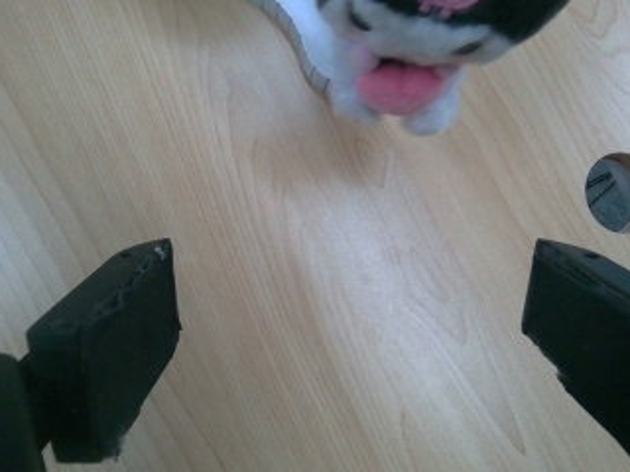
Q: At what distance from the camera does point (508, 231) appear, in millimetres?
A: About 247 mm.
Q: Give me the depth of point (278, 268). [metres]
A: About 0.232 m.
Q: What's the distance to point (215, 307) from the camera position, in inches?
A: About 8.9 in.
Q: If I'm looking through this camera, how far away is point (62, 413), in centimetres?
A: About 6.3 cm.
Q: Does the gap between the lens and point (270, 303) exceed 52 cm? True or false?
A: False.
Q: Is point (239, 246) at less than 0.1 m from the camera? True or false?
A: False.
